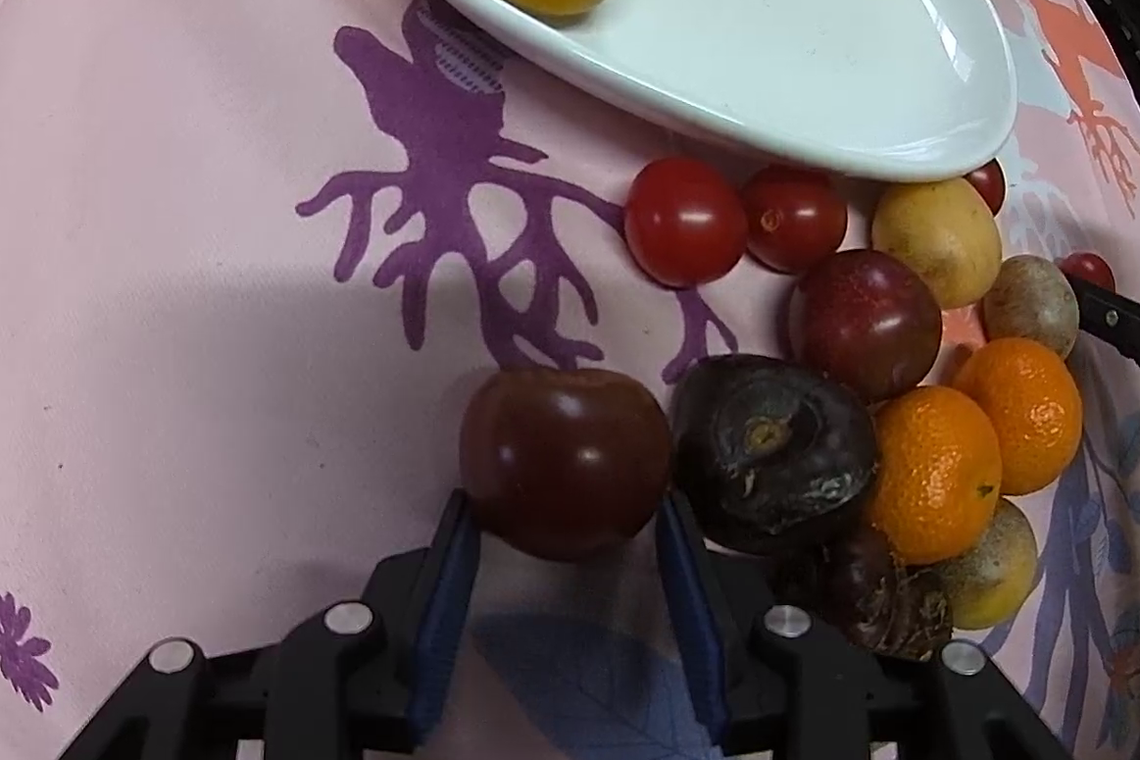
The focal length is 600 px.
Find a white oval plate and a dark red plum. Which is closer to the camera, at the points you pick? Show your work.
White oval plate: pixel (811, 24), depth ≈ 18.1 cm
Dark red plum: pixel (565, 459), depth ≈ 10.1 cm
Depths: 10.1 < 18.1
Closer: dark red plum
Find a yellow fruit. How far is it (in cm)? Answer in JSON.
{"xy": [938, 241], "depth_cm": 14.6}
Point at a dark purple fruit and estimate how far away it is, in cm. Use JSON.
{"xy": [771, 451], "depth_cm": 11.6}
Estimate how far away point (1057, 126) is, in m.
0.218
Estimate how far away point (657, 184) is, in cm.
13.2
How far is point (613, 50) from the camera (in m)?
0.153
